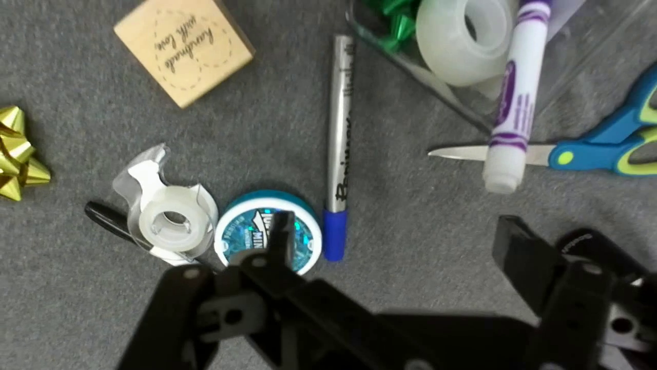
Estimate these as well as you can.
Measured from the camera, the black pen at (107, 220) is 269 mm away.
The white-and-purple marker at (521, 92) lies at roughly 155 mm from the camera.
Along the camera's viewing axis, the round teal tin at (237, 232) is 271 mm out.
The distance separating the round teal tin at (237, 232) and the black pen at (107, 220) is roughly 93 mm.
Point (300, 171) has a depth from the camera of 268 mm.
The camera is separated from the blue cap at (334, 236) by 286 mm.
